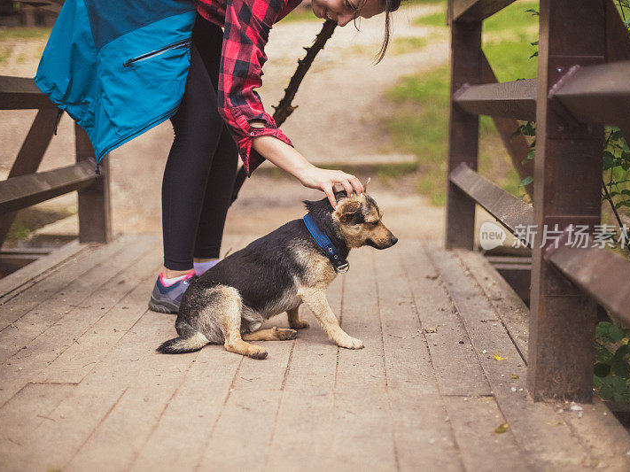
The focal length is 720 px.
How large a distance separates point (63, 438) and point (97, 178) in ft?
9.83

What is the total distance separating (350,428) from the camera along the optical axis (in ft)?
6.90

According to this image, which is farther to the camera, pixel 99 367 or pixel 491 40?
pixel 491 40

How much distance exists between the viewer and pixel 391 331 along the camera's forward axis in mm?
3093

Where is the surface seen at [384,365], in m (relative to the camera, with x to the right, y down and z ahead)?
(0.26, 0.48, 2.66)

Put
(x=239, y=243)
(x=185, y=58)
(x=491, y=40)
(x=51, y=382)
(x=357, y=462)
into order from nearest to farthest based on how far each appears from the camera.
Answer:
1. (x=357, y=462)
2. (x=51, y=382)
3. (x=185, y=58)
4. (x=239, y=243)
5. (x=491, y=40)

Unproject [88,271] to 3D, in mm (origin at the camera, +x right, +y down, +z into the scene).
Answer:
(-1297, 203, 4106)

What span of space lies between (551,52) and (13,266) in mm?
3876

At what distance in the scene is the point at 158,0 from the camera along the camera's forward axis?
2985mm

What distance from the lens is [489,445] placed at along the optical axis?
6.53 ft

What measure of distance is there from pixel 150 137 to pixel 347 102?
2.78 meters

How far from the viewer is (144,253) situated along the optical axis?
455 cm

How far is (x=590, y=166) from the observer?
215cm

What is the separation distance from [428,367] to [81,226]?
3009mm

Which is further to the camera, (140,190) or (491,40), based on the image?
(491,40)

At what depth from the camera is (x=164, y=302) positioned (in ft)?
10.9

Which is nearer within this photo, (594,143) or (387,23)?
(594,143)

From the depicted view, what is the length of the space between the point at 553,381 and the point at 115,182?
655cm

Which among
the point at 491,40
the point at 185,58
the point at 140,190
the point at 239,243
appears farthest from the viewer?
the point at 491,40

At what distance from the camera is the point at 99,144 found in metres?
3.08

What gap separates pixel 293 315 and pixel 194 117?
0.98 metres

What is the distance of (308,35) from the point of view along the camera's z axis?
42.0 feet

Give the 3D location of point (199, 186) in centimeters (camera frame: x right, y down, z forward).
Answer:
(-52, -23, 326)
